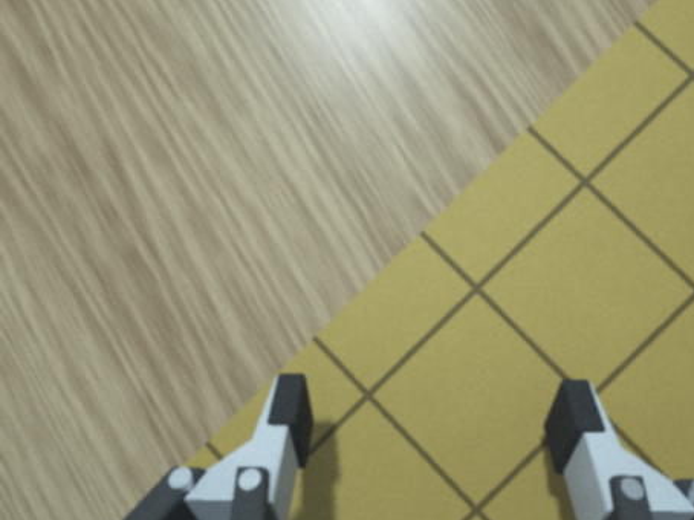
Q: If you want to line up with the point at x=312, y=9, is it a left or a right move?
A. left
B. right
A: A
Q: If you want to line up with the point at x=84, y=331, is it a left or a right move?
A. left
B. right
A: A
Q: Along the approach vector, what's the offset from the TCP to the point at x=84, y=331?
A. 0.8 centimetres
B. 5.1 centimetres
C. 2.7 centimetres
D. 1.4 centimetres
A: C
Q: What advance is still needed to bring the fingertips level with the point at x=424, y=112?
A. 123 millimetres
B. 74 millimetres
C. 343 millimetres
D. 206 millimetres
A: B
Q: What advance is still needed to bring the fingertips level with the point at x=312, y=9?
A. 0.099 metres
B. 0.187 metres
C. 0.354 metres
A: A
